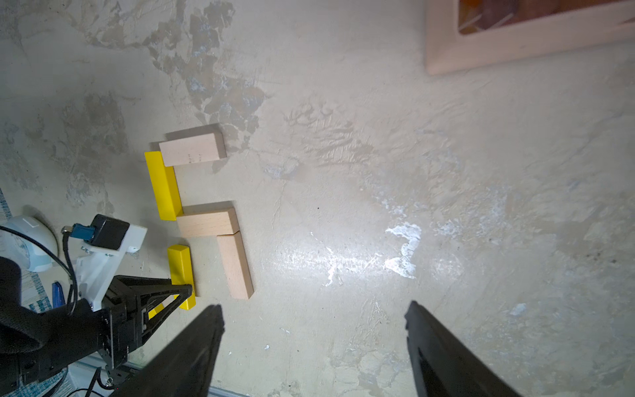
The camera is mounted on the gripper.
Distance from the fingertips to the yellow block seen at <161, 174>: 296 mm.
